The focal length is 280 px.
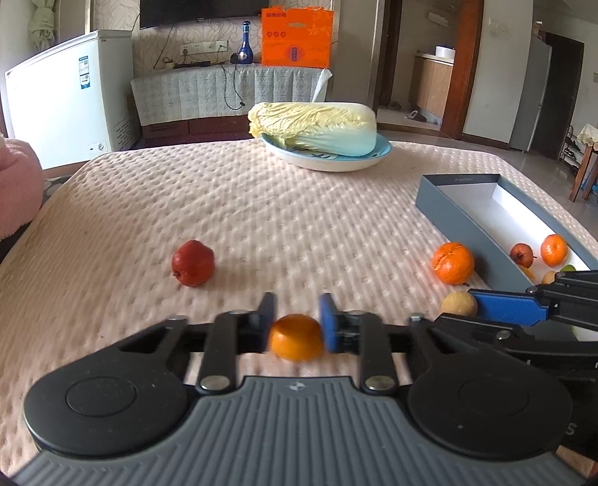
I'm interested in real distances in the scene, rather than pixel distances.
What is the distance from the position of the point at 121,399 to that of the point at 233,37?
7.041 feet

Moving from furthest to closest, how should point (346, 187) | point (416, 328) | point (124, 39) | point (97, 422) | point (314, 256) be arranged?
point (124, 39)
point (346, 187)
point (314, 256)
point (416, 328)
point (97, 422)

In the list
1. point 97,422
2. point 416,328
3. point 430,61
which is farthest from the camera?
point 430,61

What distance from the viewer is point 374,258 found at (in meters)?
0.25

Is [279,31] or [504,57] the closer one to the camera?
[279,31]

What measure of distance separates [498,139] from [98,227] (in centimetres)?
342.6

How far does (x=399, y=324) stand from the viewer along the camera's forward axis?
0.19 m

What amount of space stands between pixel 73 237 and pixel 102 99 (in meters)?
1.45

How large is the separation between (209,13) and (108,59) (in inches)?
30.03

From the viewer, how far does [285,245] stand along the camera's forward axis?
0.26 meters

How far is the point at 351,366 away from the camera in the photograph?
168 millimetres

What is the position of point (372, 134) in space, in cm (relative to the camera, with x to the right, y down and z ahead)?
(11.0, -15.0, 38.9)

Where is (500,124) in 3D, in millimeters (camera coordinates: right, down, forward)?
(2205, -1204, 2275)

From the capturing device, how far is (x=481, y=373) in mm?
54

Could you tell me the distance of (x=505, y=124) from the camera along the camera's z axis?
2.28m

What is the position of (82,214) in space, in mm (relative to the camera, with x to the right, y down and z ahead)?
(-273, -26, 275)

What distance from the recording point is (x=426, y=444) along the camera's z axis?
3.8cm

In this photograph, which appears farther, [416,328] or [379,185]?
[379,185]

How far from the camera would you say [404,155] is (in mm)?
469

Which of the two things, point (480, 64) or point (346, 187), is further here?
point (480, 64)

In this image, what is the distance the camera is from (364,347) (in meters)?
0.08

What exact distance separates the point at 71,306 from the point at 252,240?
7.20 inches

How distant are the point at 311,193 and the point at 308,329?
8.61 inches
